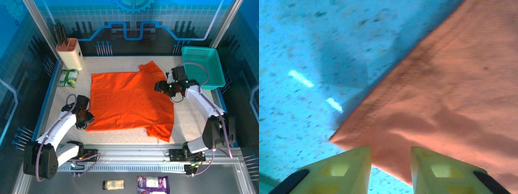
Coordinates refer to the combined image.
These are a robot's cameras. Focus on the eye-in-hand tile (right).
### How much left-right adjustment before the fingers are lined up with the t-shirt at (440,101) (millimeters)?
right: 41

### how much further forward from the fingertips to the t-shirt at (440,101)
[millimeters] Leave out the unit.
47

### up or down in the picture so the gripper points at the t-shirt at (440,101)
up

